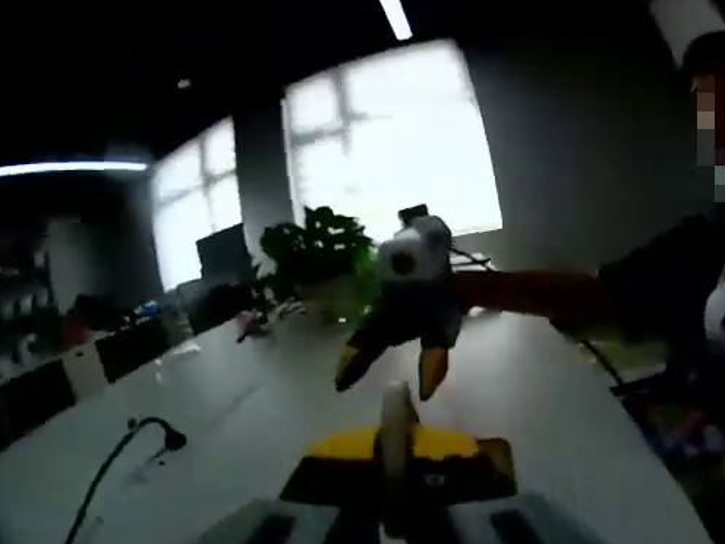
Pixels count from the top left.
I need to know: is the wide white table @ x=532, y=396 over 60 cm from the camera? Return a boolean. False
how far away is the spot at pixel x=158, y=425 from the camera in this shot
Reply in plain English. Relative to the camera, the spot at pixel x=158, y=425 sits at a depth of 40 cm.
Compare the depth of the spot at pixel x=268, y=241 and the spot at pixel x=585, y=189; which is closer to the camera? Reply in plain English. For the spot at pixel x=268, y=241 versus the spot at pixel x=585, y=189, closer to the camera is the spot at pixel x=268, y=241.
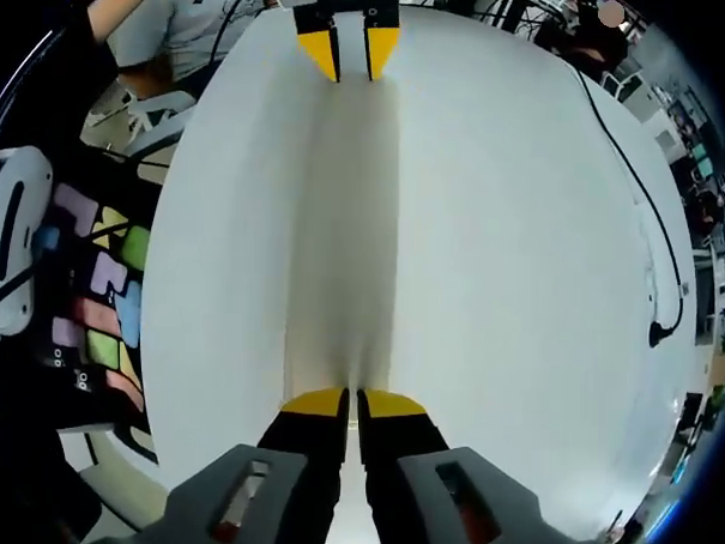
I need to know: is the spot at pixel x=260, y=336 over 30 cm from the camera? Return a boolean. False
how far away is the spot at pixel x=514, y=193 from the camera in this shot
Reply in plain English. Relative to the camera, the spot at pixel x=514, y=193 sits at a depth of 17 cm.
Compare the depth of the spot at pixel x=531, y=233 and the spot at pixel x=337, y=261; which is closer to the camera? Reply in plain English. For the spot at pixel x=531, y=233 versus the spot at pixel x=337, y=261, closer to the camera is the spot at pixel x=337, y=261.
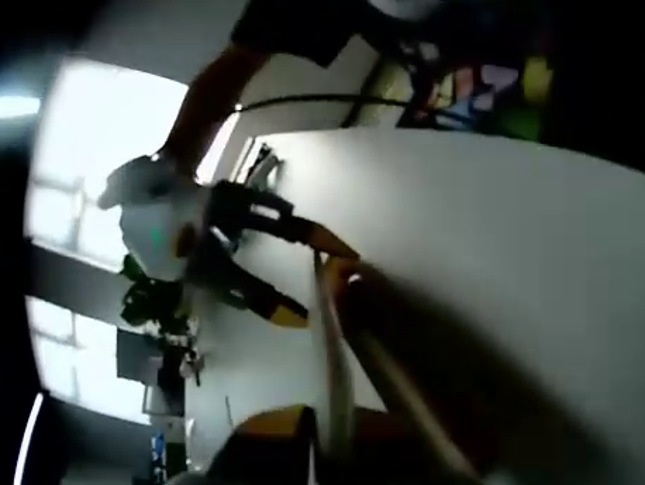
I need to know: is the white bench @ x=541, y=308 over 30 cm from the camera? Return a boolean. False
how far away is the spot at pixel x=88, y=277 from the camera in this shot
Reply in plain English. Relative to the camera, the spot at pixel x=88, y=277 sits at a depth of 212 cm.
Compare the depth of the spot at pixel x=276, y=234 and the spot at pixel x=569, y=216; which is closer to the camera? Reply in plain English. For the spot at pixel x=276, y=234 versus the spot at pixel x=569, y=216, closer to the camera is the spot at pixel x=569, y=216.
